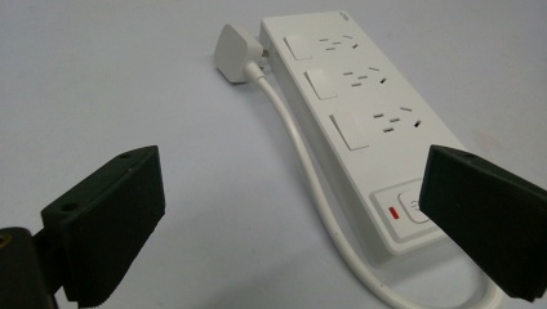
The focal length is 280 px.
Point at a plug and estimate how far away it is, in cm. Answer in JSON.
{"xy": [238, 49], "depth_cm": 20.9}
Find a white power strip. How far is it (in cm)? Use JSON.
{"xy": [370, 125], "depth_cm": 18.3}
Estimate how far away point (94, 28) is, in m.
0.251
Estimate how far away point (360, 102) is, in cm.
19.4
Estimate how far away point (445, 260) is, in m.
0.161
